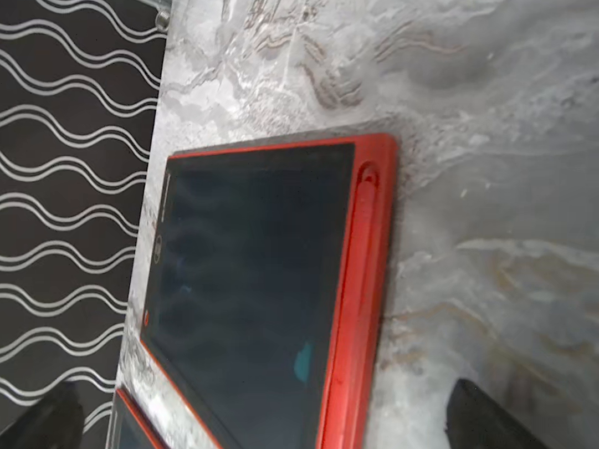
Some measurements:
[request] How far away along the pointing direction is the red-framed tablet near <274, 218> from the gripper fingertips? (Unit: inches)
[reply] 3.6
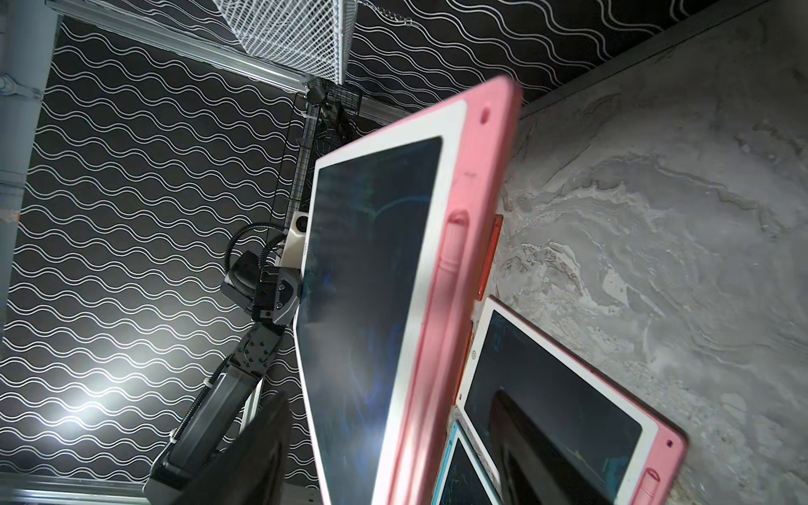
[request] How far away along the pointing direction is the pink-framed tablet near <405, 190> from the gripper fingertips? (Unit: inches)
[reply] 1.8
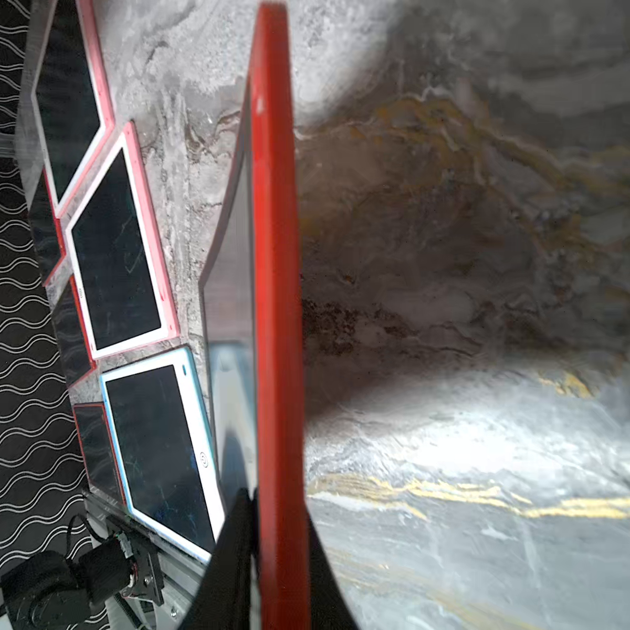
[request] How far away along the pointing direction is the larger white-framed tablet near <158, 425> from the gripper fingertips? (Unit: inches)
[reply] 8.5
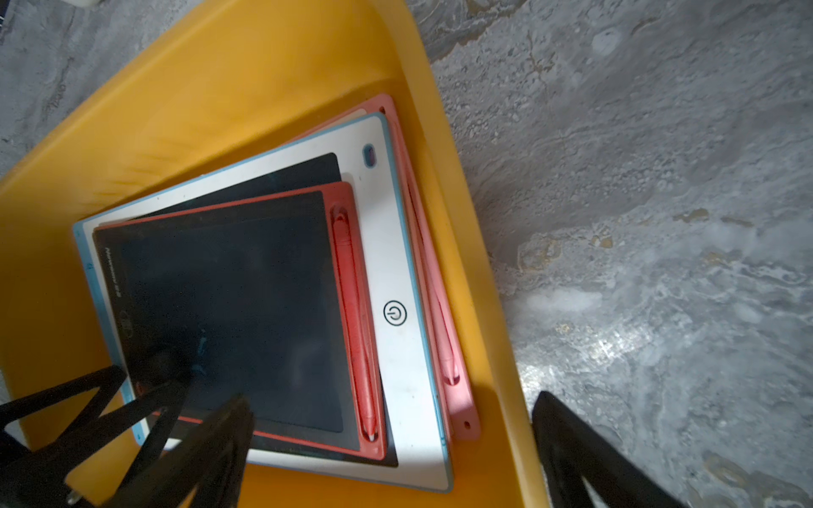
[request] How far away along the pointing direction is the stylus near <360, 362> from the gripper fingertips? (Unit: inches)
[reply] 1.5
